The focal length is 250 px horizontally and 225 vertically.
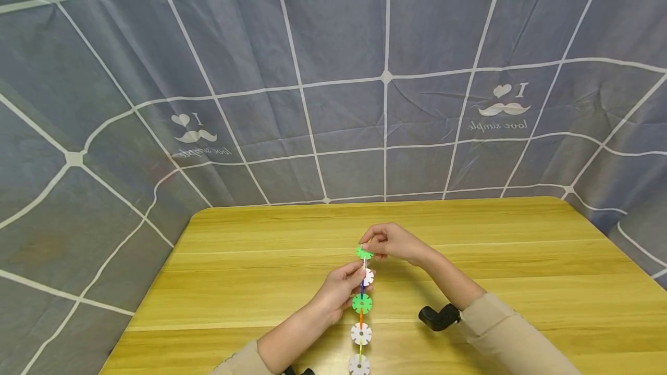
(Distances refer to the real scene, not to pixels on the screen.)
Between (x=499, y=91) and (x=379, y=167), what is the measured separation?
281 mm

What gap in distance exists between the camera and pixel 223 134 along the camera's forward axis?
0.503m

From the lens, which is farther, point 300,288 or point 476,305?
point 300,288

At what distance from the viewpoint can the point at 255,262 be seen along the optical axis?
541 millimetres

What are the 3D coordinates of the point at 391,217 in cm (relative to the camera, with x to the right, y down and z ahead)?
(13.9, 8.7, 62.2)

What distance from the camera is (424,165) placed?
0.585m

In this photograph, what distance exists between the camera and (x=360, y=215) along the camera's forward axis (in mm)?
641

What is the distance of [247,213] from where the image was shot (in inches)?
25.87

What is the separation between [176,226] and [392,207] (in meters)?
0.539

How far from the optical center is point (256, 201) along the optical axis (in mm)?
655

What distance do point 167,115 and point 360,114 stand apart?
37.4 cm

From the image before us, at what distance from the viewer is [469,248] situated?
0.548 meters

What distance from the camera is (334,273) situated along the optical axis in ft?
1.343

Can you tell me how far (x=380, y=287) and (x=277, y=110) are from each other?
0.435 metres

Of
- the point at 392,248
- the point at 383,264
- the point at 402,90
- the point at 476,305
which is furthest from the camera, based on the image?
the point at 383,264

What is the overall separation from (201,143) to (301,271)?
373 millimetres

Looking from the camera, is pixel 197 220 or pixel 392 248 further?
pixel 197 220

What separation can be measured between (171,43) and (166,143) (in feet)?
0.705

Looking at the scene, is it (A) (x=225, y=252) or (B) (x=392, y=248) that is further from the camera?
(A) (x=225, y=252)

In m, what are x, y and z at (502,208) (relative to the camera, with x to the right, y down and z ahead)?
(0.421, 0.060, 0.626)

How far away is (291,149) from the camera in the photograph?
546 mm

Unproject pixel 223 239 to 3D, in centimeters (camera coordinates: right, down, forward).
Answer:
(-27.2, 14.1, 59.4)

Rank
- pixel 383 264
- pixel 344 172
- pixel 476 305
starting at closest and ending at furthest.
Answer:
pixel 476 305 → pixel 383 264 → pixel 344 172
